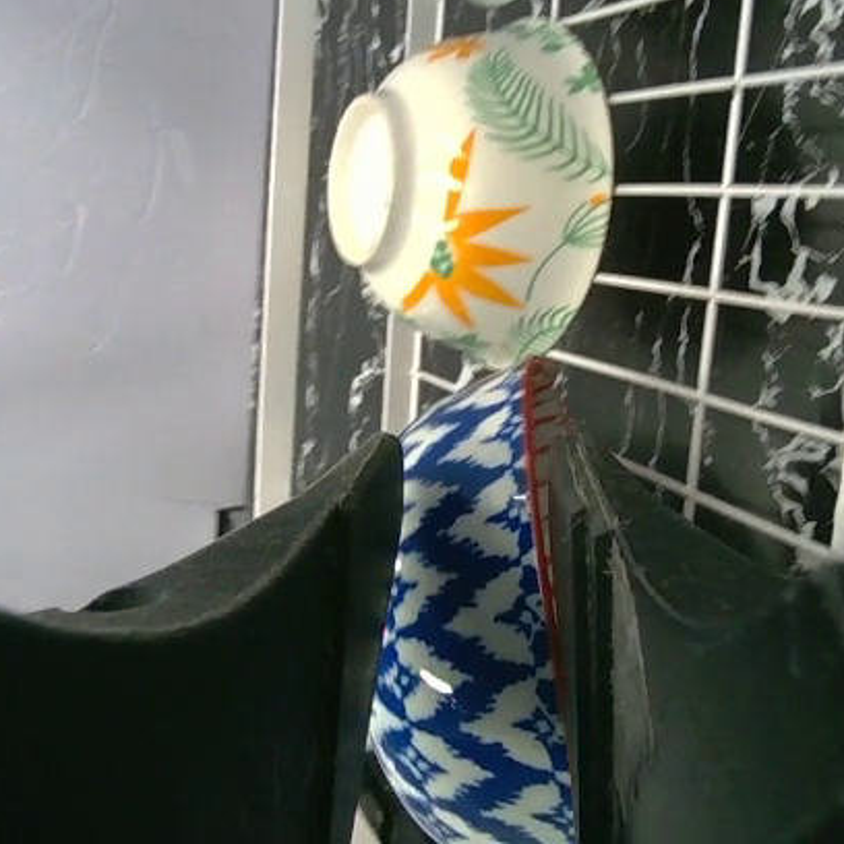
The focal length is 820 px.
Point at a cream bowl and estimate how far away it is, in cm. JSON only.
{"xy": [470, 166], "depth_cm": 23.5}
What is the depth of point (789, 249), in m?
0.24
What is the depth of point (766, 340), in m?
0.25
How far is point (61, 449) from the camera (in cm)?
72.4
